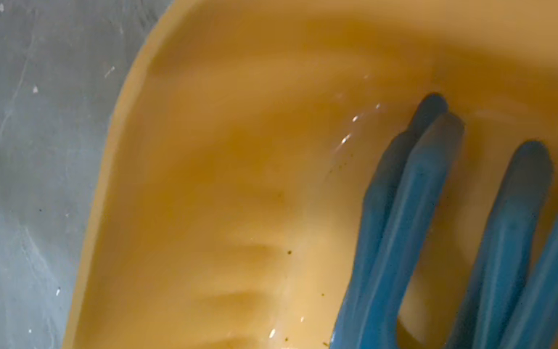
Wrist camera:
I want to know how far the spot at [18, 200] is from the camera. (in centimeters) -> Along the camera's viewing axis, the spot at [18, 200] is 26.4 centimeters out.
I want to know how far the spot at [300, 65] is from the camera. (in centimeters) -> Along the camera's viewing axis, the spot at [300, 65] is 13.0 centimeters out.
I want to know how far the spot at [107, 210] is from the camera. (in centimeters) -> Along the camera's viewing axis, the spot at [107, 210] is 11.9 centimeters out.
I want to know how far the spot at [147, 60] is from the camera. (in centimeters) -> Along the camera's viewing axis, the spot at [147, 60] is 11.2 centimeters out.
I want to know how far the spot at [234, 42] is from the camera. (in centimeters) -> Along the camera's viewing axis, the spot at [234, 42] is 11.5 centimeters out.
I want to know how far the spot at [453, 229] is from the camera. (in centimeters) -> Along the camera's viewing axis, the spot at [453, 229] is 13.3 centimeters out.
